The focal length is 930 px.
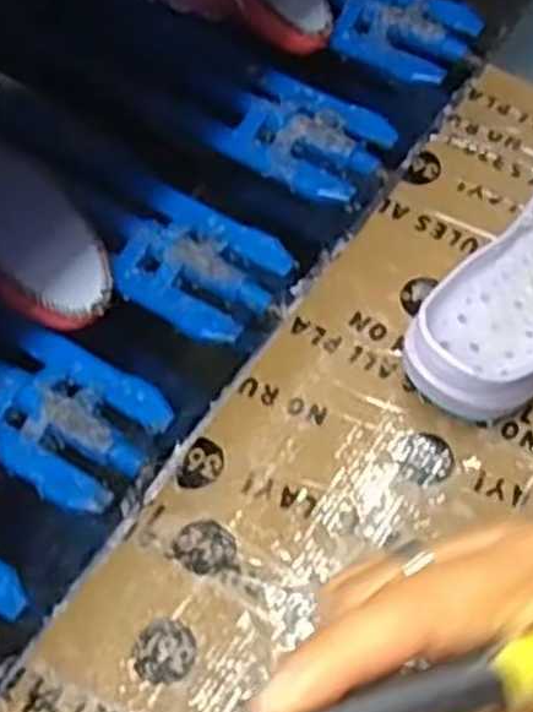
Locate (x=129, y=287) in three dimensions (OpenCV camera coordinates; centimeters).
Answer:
(-9.5, -4.8, 67.2)

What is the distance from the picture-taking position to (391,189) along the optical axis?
651 mm

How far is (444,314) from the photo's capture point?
0.57 m

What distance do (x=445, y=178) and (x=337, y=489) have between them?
0.805 ft

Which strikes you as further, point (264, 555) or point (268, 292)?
point (268, 292)

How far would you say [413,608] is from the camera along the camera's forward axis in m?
0.20

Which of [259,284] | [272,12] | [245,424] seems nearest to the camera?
[245,424]

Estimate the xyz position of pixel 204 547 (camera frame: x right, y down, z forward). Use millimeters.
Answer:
(-35, 109, 536)

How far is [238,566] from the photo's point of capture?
1.740 feet

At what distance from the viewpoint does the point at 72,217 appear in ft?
2.16

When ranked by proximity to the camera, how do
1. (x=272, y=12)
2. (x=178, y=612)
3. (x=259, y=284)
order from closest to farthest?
(x=178, y=612) < (x=259, y=284) < (x=272, y=12)

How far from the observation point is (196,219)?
691 mm

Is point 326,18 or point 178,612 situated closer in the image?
point 178,612

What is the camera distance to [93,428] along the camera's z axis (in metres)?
0.61

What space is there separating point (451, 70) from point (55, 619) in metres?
0.52

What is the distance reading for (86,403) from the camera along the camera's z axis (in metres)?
0.62

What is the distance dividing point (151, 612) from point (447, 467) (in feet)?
0.62

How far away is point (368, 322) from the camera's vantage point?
59.9cm

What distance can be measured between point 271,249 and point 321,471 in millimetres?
196

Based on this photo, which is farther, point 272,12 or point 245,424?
point 272,12

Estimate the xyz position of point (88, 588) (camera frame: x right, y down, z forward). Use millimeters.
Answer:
(-97, 129, 529)

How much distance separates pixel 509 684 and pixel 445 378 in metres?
0.34

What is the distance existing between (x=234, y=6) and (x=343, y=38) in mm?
97
